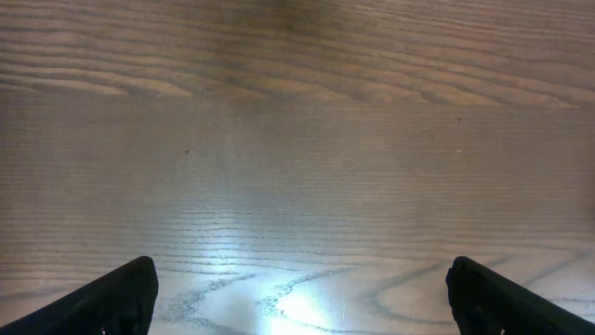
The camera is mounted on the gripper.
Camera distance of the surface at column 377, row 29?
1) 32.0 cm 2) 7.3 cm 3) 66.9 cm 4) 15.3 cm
1)
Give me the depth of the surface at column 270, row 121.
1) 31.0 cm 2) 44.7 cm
1)
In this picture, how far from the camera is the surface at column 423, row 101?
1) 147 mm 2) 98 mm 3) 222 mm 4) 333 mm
4)
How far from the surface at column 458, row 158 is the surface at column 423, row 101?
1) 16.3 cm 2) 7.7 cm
2)
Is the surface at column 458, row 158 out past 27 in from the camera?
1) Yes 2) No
2)
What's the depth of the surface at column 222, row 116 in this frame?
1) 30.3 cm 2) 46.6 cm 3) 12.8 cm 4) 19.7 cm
1)
